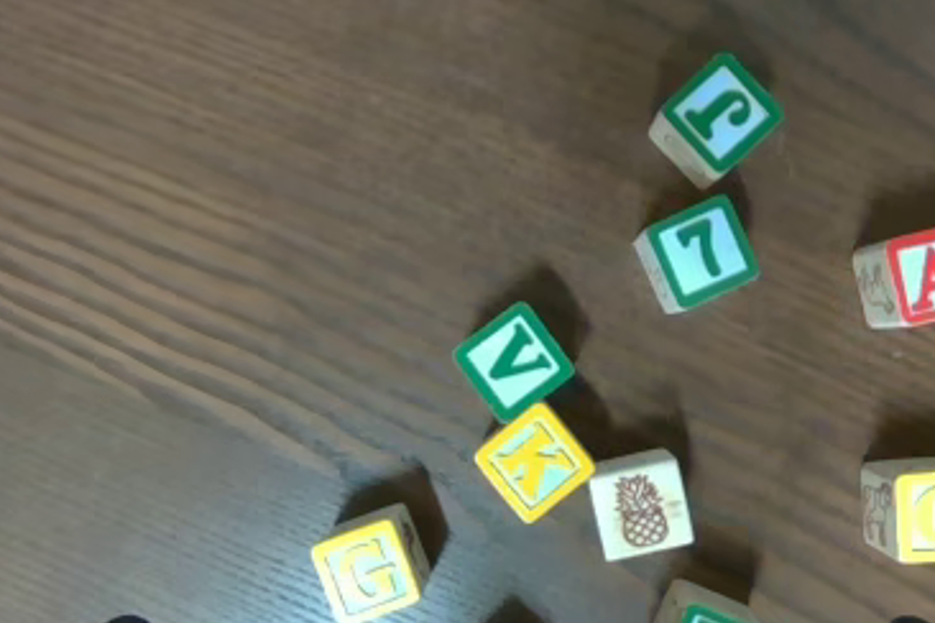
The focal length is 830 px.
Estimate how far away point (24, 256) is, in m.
0.309
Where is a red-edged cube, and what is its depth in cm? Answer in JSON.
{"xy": [920, 271], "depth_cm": 27.1}
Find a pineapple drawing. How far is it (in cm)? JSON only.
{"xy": [642, 514], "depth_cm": 27.5}
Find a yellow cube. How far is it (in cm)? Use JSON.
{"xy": [535, 463], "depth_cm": 27.6}
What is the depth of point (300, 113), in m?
0.305
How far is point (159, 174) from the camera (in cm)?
30.7
